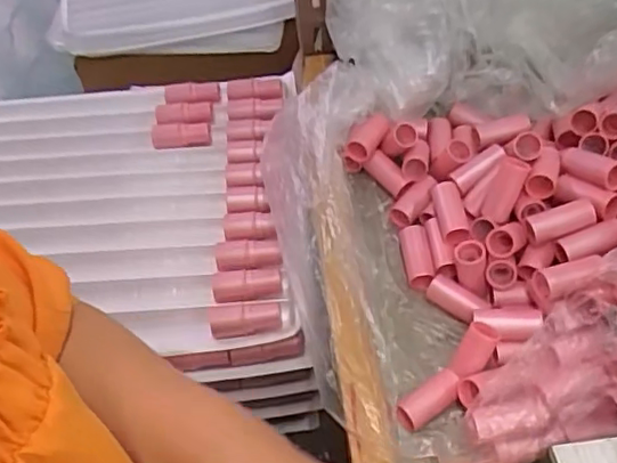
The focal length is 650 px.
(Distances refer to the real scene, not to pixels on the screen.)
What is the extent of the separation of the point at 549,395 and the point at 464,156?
20.7 cm

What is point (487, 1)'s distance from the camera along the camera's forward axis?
1.752 feet

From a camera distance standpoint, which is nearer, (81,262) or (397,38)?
(397,38)

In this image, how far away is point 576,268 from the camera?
1.437 ft

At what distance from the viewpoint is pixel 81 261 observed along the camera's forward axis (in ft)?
1.871

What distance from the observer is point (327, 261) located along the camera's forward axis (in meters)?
0.463

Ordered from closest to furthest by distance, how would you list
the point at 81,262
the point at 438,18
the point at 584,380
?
the point at 584,380 → the point at 438,18 → the point at 81,262

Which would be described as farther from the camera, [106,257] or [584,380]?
[106,257]

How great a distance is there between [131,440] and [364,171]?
1.025 ft

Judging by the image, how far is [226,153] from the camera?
2.067 ft

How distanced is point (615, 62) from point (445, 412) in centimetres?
30.0

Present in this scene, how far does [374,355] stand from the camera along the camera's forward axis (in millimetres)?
439

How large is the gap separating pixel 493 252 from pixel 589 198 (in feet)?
0.255

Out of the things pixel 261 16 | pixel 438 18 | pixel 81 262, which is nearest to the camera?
pixel 438 18

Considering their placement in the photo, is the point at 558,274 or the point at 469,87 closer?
the point at 558,274

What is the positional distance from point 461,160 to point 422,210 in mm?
51

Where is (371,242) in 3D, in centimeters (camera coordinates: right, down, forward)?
(4.9, 0.9, 51.7)

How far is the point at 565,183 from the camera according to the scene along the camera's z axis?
48.9 cm

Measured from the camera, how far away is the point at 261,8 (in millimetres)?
1204

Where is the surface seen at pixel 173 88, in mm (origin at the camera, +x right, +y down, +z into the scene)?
(-142, -151, 692)

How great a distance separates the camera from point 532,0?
54.8 cm

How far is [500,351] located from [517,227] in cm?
9.4

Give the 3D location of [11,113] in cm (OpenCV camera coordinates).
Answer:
(-32.2, -12.8, 70.9)
